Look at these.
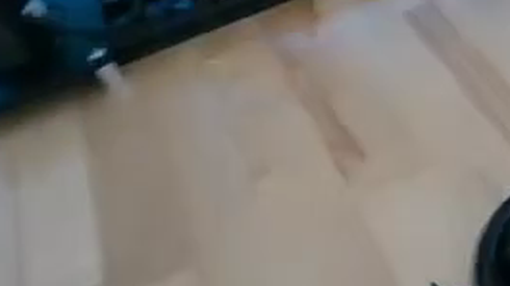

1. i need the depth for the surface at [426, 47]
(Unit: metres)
Roughly 0.407m.
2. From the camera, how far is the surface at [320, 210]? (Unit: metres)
Roughly 0.344m.
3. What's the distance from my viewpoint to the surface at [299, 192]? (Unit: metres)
Roughly 0.358m.
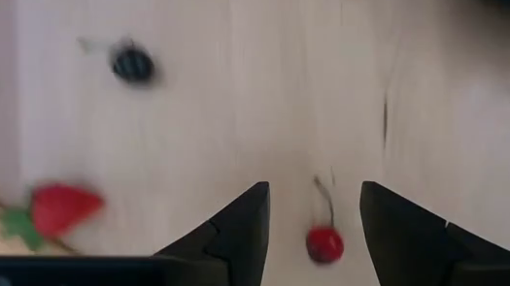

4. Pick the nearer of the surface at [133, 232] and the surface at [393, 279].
The surface at [393, 279].
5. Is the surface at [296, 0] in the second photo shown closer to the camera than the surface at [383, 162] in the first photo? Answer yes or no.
Yes.
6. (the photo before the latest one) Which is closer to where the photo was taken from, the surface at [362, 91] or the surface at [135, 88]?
The surface at [362, 91].
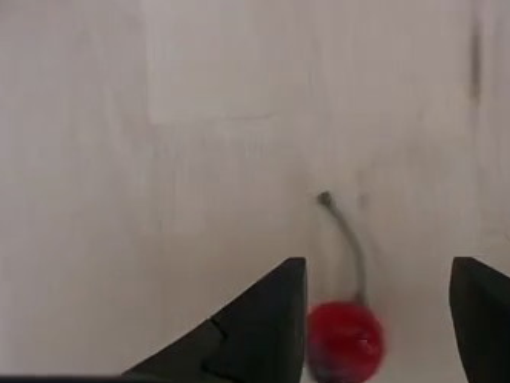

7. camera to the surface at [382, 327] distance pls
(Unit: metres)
Roughly 0.146m.
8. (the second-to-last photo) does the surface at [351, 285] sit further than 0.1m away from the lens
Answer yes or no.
Yes.
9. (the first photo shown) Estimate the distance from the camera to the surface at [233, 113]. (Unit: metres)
Roughly 0.422m.
